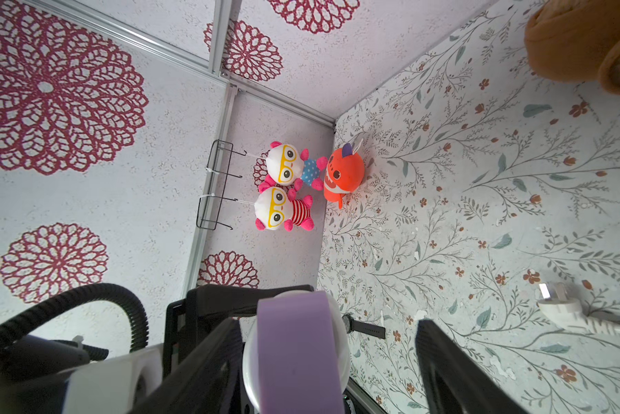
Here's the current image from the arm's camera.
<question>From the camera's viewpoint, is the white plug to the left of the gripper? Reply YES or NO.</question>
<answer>NO.</answer>
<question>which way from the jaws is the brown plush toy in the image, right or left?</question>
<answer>Right.</answer>
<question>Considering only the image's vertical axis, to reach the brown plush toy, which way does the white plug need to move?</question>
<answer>Up.</answer>
